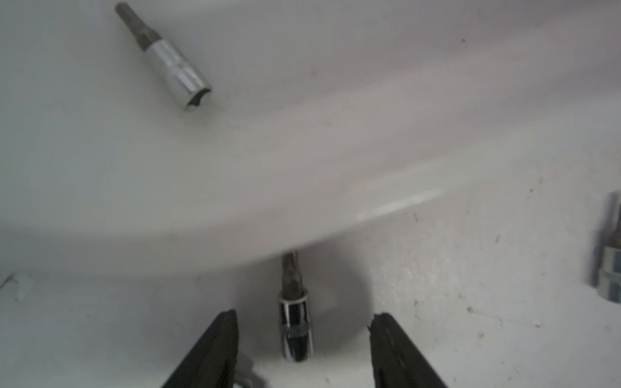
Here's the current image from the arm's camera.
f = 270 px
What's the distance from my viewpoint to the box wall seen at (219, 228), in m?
0.097 metres
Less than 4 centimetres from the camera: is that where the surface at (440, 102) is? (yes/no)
no
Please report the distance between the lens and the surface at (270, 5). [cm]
8.0 centimetres
